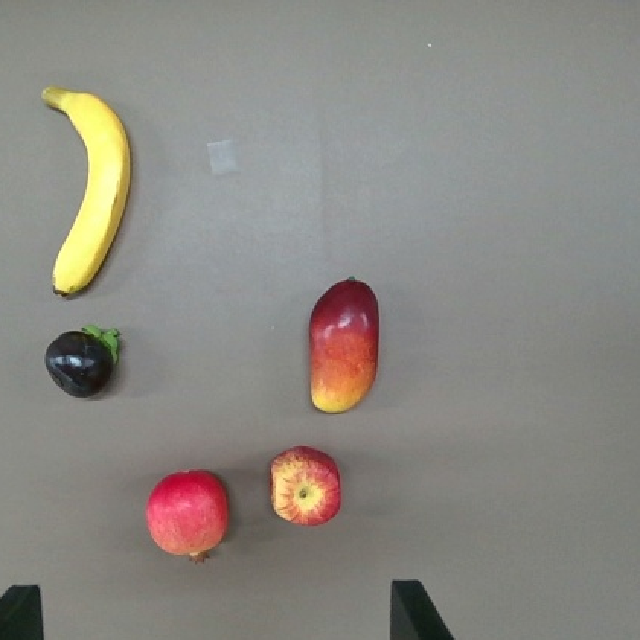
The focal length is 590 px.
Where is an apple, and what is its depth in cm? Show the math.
Position in the image: (305, 479)
Endpoints: (305, 447), (305, 524)
Size in the image = 524 - 447 = 77 px
True size ~ 6.9 cm
Distance = focal length * true size / size in the image = 590 * 6.9 / 77 = 52.9 cm
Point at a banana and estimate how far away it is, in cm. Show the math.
Position in the image: (86, 247)
Endpoints: (83, 91), (95, 275)
Size in the image = sqrt((95 - 83)**2 + (275 - 91)**2) = 184 px
True size ~ 16.3 cm
Distance = focal length * true size / size in the image = 590 * 16.3 / 184 = 52.3 cm
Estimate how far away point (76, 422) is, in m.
0.588
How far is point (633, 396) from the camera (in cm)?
56.6
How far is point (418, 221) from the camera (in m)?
0.554
